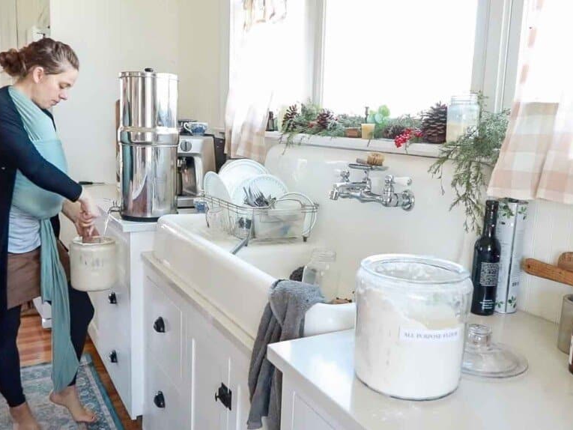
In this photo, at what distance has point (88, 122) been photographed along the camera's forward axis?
312cm

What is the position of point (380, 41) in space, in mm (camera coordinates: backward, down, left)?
(-1896, -607, -328)

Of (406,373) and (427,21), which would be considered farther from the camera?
(427,21)

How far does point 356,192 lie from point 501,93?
45 cm

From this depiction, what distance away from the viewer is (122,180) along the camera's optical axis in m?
2.09

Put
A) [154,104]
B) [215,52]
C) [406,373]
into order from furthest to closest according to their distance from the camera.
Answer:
[215,52], [154,104], [406,373]

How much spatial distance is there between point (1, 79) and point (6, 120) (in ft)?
8.99

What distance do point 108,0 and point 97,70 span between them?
0.40 meters

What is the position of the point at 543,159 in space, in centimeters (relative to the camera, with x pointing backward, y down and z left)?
(-108, -11, -51)

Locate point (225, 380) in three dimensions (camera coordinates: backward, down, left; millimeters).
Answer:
(-1315, 399, 146)

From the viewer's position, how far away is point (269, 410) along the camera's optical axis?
1049 mm

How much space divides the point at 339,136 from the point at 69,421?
1.61 m

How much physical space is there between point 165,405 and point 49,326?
5.52ft

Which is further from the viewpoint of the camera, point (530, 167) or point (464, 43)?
point (464, 43)

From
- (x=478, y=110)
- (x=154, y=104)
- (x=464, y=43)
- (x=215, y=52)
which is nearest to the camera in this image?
(x=478, y=110)

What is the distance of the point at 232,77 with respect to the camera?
8.38ft

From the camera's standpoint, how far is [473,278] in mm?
1193

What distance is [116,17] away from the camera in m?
3.10

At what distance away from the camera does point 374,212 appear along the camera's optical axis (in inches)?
61.8

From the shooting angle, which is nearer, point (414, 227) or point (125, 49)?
point (414, 227)

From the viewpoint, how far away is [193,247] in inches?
62.2

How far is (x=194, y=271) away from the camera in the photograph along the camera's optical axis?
1572 millimetres

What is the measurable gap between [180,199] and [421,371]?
171cm
